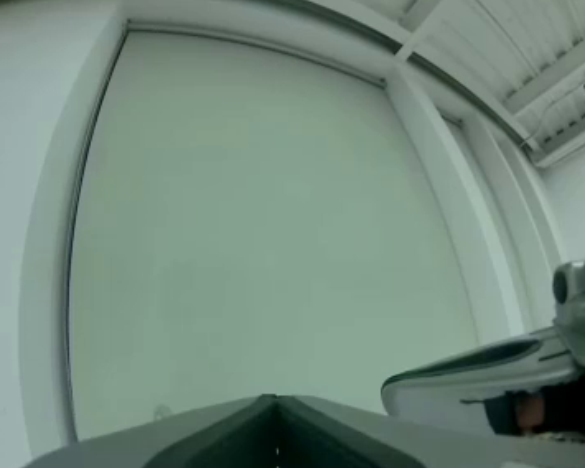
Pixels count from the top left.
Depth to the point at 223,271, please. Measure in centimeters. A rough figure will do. 60 centimeters
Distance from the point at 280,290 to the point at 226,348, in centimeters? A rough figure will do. 21 centimeters
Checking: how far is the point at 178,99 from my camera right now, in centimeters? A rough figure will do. 80 centimeters
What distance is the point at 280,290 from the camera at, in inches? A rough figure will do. 25 inches
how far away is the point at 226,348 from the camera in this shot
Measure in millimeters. 524 millimeters
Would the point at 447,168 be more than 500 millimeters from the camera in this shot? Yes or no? Yes
